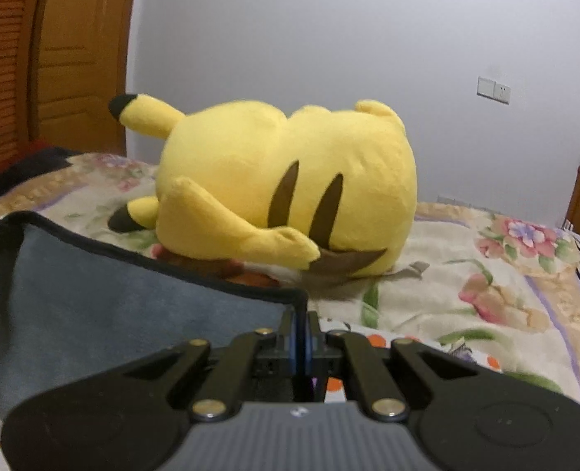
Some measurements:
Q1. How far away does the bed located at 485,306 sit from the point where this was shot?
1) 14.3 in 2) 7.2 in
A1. 1) 14.3 in

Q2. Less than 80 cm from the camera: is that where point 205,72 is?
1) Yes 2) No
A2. 2) No

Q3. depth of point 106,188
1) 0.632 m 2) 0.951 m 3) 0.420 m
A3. 1) 0.632 m

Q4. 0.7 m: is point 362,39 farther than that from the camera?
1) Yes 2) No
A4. 1) Yes

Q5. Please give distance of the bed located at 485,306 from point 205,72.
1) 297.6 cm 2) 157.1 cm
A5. 2) 157.1 cm

